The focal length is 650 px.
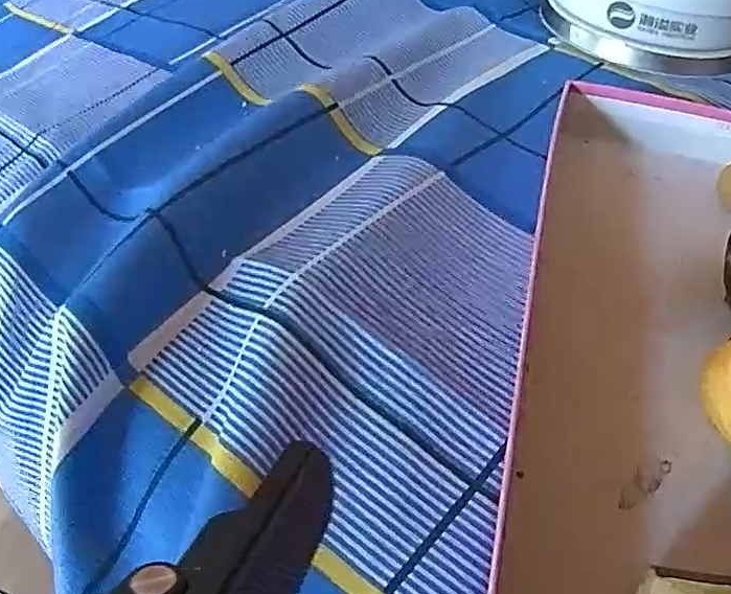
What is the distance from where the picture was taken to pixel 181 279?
0.242 metres

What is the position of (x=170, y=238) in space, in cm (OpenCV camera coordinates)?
(-7.6, -2.1, 24.2)

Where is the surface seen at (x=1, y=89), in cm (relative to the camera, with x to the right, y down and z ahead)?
(-26.9, -13.8, 38.9)

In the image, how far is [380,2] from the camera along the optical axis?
1.291ft

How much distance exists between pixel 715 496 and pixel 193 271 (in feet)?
0.661

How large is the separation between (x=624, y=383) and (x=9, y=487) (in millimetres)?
259

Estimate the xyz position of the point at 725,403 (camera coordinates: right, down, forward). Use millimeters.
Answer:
(107, 33, 170)

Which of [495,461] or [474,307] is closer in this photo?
[495,461]

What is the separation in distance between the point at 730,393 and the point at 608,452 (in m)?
0.042

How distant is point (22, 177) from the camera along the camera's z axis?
1.011ft

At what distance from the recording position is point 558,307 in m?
0.224

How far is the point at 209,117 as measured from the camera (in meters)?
0.321

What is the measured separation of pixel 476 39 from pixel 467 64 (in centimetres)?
3.4

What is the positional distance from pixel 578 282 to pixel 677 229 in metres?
0.059

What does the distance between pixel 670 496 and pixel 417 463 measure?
7.8cm

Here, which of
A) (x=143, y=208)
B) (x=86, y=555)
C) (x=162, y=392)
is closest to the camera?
(x=86, y=555)

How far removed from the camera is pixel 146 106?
319 mm

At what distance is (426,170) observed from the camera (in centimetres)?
27.2

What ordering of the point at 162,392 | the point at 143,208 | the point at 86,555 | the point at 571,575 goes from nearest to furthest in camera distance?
the point at 571,575, the point at 86,555, the point at 162,392, the point at 143,208

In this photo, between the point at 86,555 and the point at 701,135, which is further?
the point at 701,135

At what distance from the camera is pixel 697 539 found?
0.531ft

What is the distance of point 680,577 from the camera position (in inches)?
5.07

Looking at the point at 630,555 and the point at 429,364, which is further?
the point at 429,364
